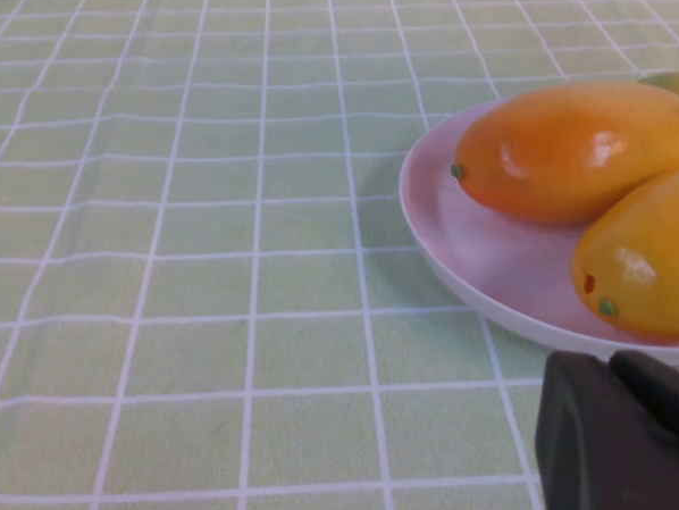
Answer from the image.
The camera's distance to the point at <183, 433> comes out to 24.4 centimetres.
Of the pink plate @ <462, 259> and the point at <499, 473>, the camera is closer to the point at <499, 473>.
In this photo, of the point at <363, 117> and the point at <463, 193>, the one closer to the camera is the point at <463, 193>.
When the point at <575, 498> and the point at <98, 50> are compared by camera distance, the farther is the point at <98, 50>.
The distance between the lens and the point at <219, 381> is 26.1 centimetres.
